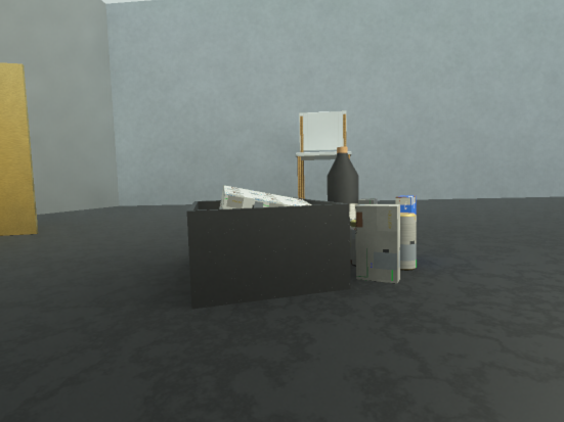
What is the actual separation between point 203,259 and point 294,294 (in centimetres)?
18.1

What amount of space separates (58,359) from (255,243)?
1.012 ft

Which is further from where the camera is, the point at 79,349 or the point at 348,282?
the point at 348,282

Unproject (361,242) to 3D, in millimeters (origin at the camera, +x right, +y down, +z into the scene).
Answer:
(172, 68, 675)

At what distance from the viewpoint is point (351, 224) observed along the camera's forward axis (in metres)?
0.79

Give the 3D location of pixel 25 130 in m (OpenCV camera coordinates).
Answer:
(-1.224, -0.387, 1.587)

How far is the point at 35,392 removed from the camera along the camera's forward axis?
1.138 ft

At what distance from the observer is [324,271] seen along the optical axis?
0.61 metres

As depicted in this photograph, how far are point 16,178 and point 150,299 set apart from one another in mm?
1454

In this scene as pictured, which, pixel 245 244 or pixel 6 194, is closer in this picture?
pixel 245 244

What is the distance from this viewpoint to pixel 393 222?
0.64 metres

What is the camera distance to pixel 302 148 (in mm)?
2823

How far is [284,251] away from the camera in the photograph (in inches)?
23.21

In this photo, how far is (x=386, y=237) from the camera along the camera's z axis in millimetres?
649

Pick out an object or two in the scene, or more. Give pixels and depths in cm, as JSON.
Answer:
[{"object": "can", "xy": [407, 241], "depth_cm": 73.0}, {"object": "box", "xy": [378, 242], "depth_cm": 65.8}]

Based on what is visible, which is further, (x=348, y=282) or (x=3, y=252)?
(x=3, y=252)

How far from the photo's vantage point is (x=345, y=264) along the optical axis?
24.42 inches

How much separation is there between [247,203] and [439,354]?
1.417 feet
